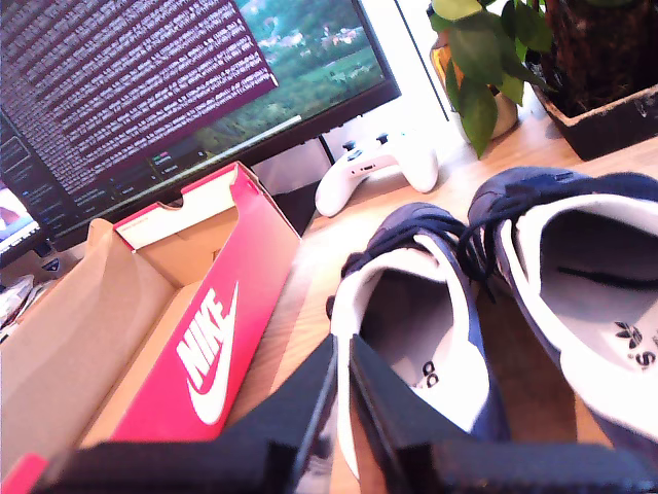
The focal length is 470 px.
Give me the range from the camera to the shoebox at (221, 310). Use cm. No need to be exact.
~40 cm.
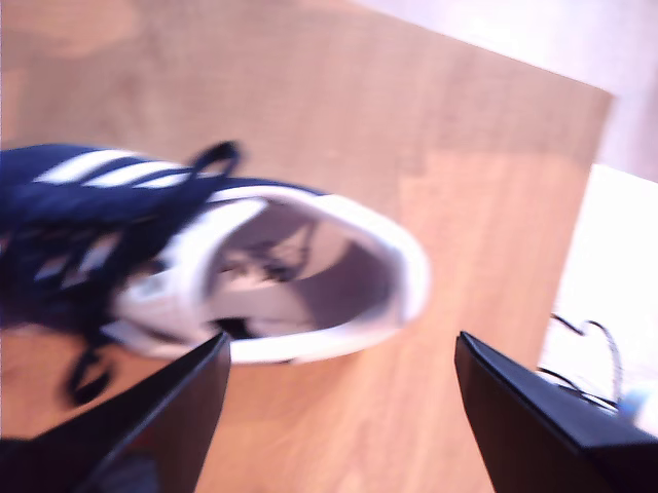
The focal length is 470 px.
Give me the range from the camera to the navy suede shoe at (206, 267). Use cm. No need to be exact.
~19 cm.
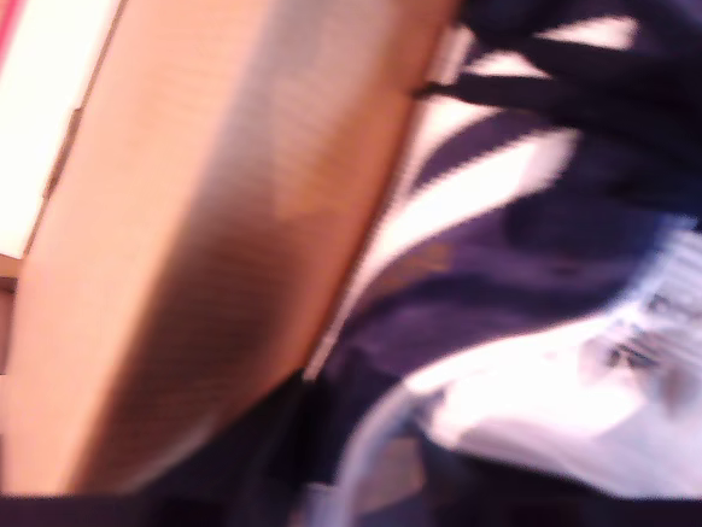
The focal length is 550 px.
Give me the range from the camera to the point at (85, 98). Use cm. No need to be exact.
~26 cm.
